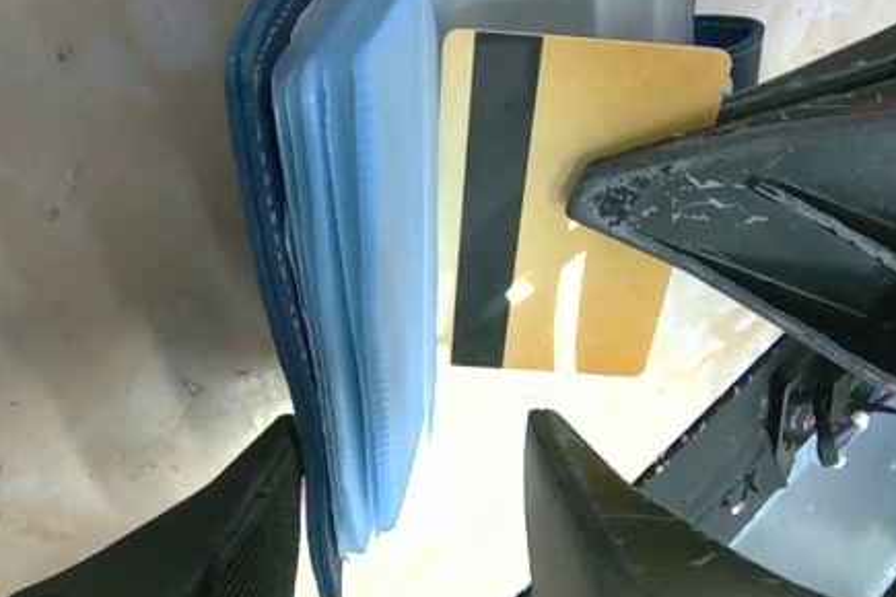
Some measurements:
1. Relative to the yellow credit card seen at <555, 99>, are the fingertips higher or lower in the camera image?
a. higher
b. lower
b
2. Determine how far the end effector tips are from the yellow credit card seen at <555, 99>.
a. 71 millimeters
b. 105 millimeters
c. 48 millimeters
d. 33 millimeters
a
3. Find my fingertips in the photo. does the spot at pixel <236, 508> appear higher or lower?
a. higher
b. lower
b
